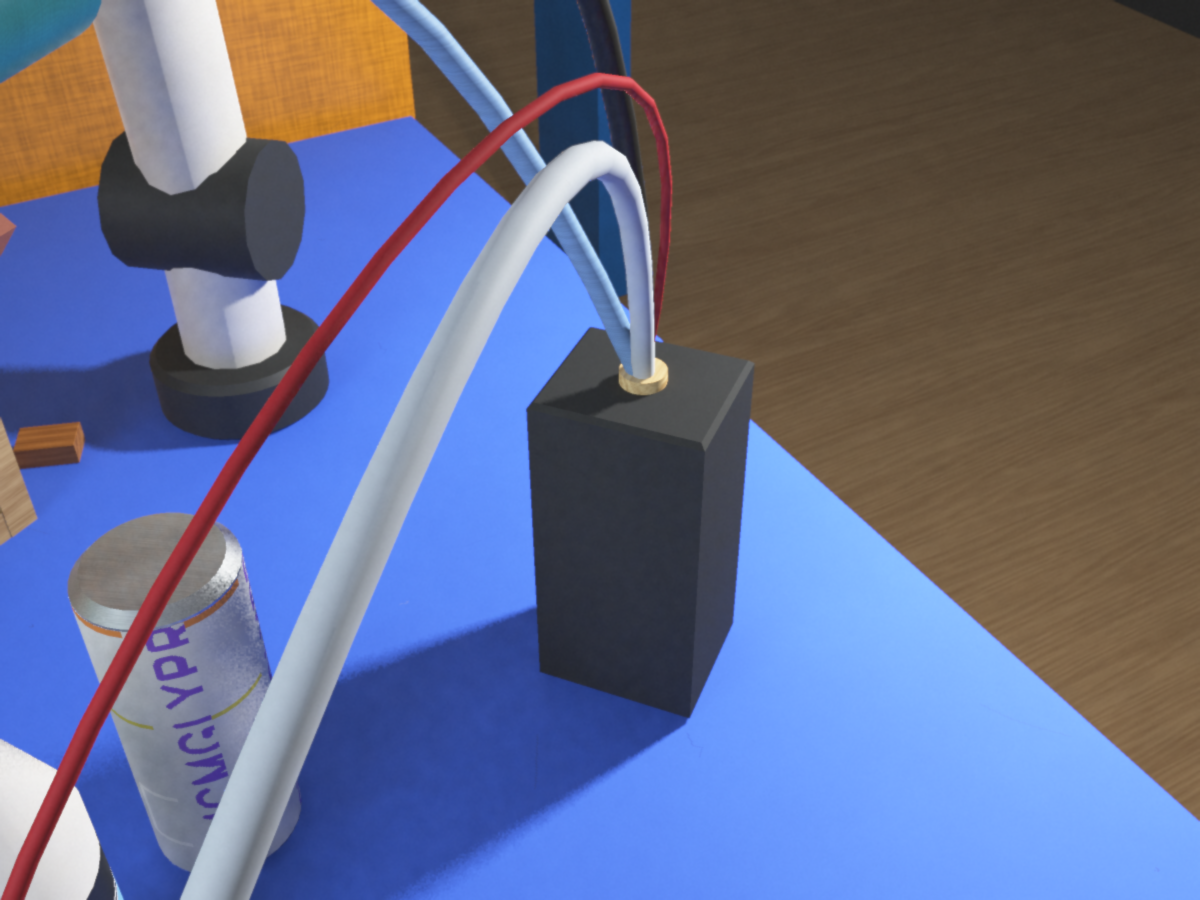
From the viewpoint of this shot, is the surface at [155, 245] under 300 mm away?
Answer:
No.
From where this photo was taken, how far away is the block at pixel [49, 445]?
Answer:
About 644 mm.
What depth would a depth sensor at the camera report for the can at pixel [179, 671]?
Answer:
About 392 mm.
Distance from camera to the surface at [202, 167]: does it exceed 1000 mm?
Answer:
No.
